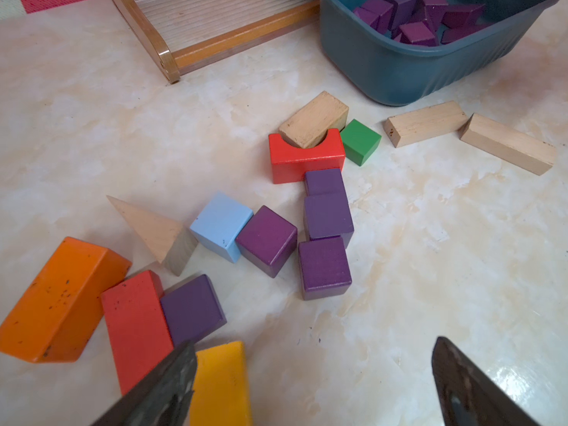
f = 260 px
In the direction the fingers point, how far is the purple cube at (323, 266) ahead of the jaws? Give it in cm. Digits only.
6.2
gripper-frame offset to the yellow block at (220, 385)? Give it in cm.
left by 4.9; down by 5.6; forward by 2.0
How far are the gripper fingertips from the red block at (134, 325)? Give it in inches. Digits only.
4.6
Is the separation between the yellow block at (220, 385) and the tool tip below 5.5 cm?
no
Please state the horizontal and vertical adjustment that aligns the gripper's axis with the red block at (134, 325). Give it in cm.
left by 10.2; down by 3.9
